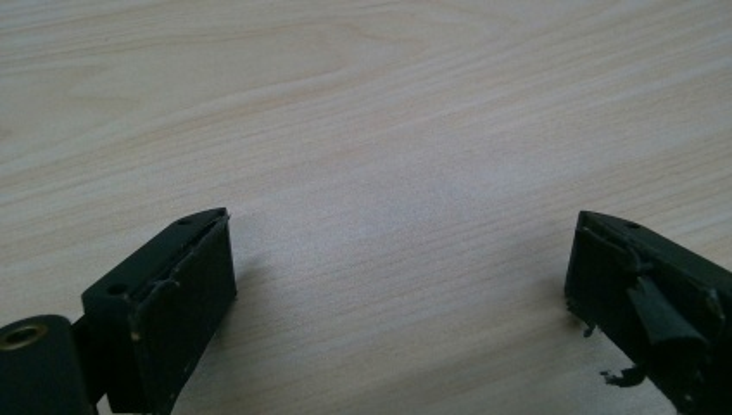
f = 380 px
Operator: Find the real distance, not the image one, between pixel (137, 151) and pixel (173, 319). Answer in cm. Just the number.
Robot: 8.6
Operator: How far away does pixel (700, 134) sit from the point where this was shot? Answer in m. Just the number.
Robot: 0.127
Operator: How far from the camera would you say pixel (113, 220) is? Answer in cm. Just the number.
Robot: 11.9
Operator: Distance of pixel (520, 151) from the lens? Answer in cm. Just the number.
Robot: 12.8
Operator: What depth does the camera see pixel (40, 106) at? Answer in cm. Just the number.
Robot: 13.8
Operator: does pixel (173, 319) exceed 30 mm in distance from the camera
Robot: Yes
